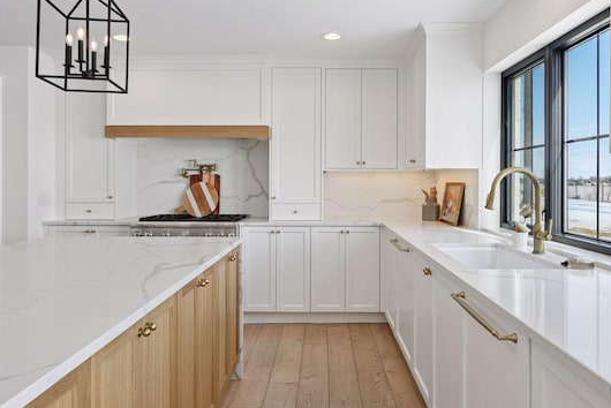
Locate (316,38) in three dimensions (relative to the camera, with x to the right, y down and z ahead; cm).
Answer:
(9, -127, 364)

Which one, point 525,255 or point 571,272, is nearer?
point 571,272

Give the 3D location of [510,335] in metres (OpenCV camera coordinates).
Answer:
(0.54, 0.35, 1.22)

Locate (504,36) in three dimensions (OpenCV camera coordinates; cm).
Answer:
(126, -106, 296)

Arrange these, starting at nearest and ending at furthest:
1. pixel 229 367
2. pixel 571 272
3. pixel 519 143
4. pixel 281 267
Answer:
pixel 571 272 < pixel 229 367 < pixel 519 143 < pixel 281 267

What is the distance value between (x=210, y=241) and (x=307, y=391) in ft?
3.38

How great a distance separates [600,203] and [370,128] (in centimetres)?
226

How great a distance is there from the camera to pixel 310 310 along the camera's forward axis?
4.04 meters

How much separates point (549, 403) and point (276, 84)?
355 centimetres

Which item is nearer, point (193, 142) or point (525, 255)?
point (525, 255)

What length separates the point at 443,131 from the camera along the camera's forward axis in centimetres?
340

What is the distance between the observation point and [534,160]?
2898mm

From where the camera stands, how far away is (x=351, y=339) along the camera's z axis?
144 inches

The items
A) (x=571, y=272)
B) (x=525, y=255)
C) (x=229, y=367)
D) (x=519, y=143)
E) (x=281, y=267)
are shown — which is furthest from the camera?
(x=281, y=267)

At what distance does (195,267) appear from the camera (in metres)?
1.89

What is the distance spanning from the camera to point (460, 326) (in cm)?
172

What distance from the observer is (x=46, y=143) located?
422cm

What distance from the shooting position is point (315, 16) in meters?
3.19

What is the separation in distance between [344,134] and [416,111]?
2.37 feet

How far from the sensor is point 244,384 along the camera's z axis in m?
2.85

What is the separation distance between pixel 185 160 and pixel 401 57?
2.24 metres

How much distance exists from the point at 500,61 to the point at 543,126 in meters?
0.56

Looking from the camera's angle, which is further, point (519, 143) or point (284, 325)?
point (284, 325)
